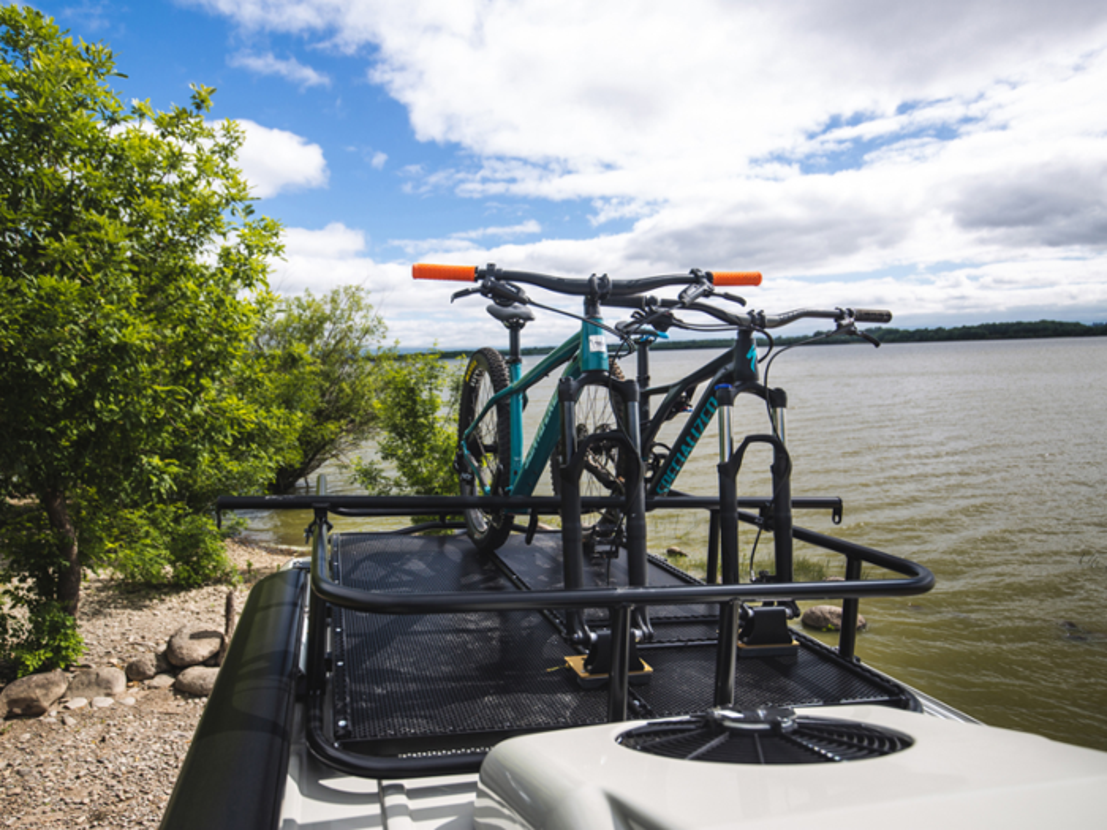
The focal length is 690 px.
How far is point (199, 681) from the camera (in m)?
5.738
